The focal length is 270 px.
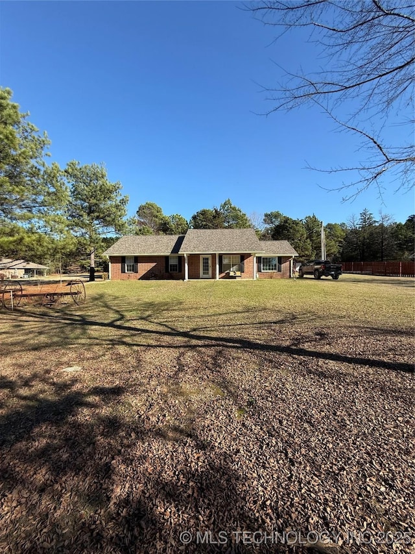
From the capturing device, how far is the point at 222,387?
10.7ft

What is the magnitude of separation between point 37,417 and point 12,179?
34.7 ft

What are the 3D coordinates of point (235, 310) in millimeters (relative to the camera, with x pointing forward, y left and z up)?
(8562, -887, -1064)

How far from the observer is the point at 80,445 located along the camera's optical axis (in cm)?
221

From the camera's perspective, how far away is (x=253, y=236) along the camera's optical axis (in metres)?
25.4

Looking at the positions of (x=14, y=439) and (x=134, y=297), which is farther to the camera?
(x=134, y=297)

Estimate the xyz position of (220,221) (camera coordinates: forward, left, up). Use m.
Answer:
(44.47, -2.11, 9.21)

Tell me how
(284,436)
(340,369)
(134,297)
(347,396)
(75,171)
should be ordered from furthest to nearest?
(75,171) → (134,297) → (340,369) → (347,396) → (284,436)

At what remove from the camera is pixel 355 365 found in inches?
153

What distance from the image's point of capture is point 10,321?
7426 millimetres

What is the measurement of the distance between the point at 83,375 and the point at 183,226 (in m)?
45.3

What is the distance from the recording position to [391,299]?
407 inches

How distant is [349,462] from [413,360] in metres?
2.83

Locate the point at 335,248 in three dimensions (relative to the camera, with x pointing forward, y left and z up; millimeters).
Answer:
(47625, -22921, 5106)

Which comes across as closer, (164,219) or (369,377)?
(369,377)

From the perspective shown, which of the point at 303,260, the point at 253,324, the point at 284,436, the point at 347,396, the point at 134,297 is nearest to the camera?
the point at 284,436

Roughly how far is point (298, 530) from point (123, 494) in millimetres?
1084

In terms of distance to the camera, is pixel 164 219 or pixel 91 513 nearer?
pixel 91 513

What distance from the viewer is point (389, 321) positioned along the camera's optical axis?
6535 millimetres

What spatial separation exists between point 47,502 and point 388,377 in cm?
381

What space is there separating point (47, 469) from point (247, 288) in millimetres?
13837

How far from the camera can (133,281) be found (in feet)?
75.4

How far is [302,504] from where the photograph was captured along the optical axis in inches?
64.5
